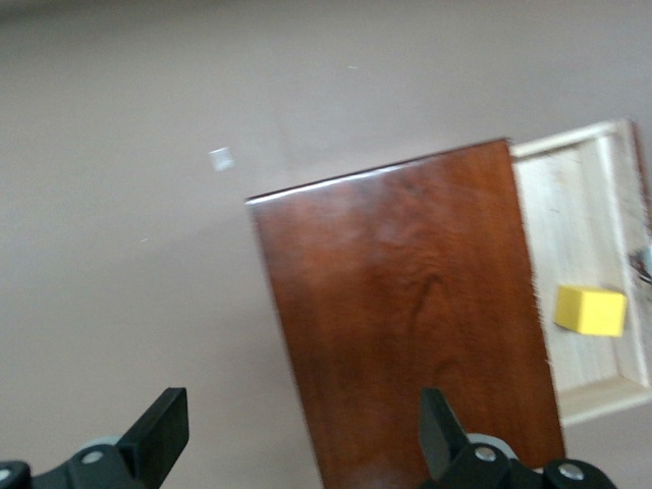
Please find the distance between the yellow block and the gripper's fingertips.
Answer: 41.2 centimeters away.
